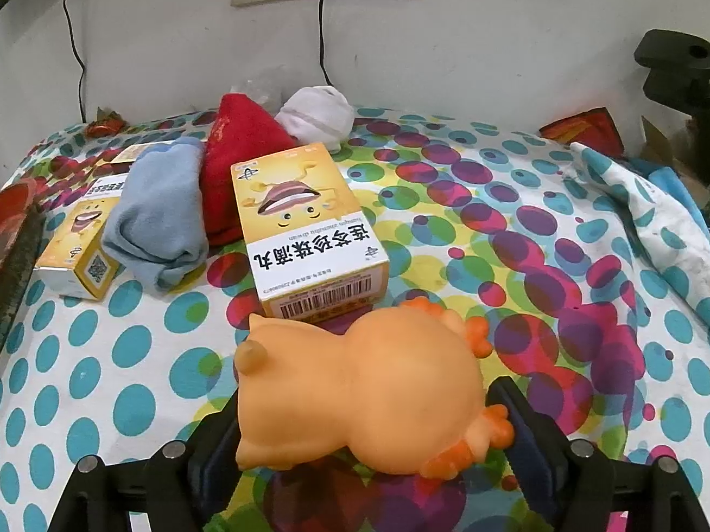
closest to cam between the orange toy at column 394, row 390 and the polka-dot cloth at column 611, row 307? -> The orange toy
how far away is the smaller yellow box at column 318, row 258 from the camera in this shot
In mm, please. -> 120mm
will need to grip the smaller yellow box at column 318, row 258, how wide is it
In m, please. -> 0.048m
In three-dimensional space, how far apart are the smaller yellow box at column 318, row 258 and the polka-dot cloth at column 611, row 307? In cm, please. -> 13.4cm
